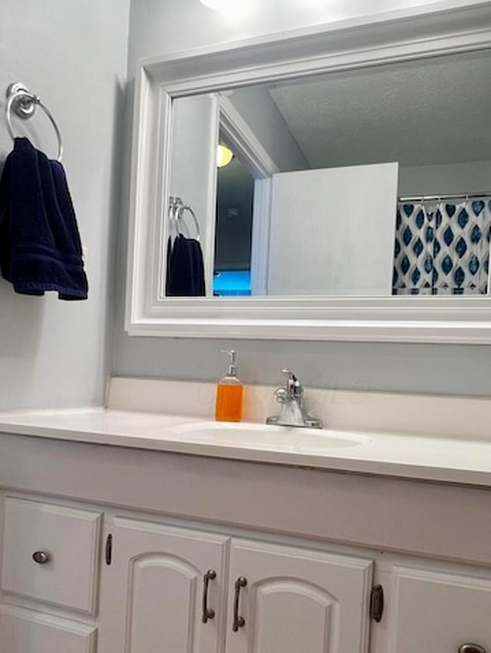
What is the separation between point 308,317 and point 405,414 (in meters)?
0.36

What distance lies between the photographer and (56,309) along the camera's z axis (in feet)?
4.39

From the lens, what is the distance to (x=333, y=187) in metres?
1.34

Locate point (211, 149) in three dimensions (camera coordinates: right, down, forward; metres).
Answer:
(-0.09, -0.49, 1.52)

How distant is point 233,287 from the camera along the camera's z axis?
143cm

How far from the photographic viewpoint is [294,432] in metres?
1.19

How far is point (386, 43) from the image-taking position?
51.8 inches

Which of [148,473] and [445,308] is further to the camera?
[445,308]

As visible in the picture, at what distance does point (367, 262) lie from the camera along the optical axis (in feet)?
4.23

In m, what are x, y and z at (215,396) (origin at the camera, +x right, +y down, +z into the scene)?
(-0.08, 0.20, 1.35)

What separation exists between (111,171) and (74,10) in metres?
0.38

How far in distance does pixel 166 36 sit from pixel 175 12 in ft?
0.22

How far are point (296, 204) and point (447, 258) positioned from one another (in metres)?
0.43

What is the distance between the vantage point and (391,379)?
1.20 m

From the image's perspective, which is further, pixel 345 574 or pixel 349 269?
pixel 349 269

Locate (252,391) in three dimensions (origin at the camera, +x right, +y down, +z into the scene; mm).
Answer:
(23, 181, 1324)

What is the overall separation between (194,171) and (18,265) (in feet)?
2.05

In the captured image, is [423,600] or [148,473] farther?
[148,473]

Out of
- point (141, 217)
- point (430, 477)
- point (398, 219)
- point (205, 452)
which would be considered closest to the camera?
point (430, 477)

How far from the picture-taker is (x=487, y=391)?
3.65 feet

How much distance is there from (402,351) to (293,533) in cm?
57

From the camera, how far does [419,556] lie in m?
0.75

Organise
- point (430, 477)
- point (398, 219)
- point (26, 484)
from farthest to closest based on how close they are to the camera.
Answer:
point (398, 219), point (26, 484), point (430, 477)
